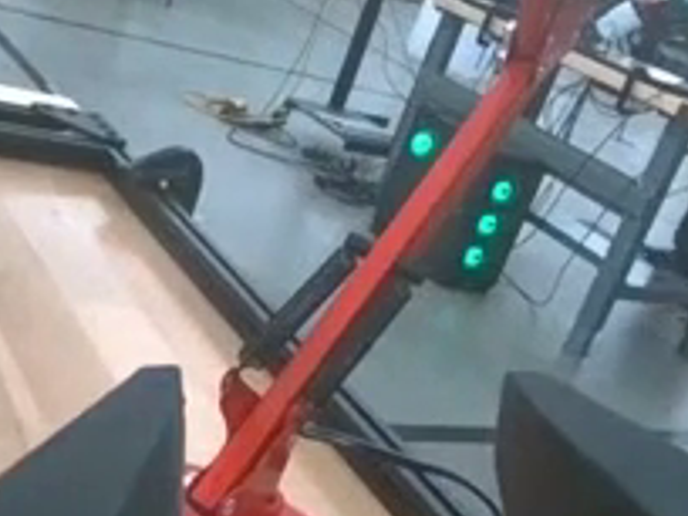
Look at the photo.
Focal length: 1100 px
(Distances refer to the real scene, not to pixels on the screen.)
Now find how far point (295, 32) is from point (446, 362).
2.24 m.
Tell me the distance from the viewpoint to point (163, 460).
0.09 m.
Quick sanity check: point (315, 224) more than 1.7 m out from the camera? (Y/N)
Y.
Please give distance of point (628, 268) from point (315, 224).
0.97 m.
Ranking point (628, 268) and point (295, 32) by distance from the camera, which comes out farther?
Point (295, 32).
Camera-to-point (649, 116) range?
3.61 m.
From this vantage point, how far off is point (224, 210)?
3.38 m.
